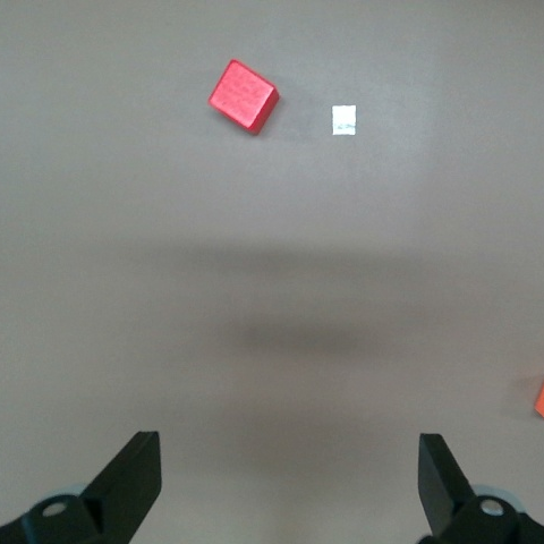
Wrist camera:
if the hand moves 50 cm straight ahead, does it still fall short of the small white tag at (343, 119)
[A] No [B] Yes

[A] No

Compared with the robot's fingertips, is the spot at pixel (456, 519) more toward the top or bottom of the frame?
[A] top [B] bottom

[B] bottom

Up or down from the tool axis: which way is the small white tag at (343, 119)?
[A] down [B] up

[B] up

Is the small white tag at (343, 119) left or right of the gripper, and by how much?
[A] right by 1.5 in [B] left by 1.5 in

[A] right by 1.5 in

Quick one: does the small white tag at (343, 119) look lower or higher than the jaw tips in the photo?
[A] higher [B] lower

[A] higher

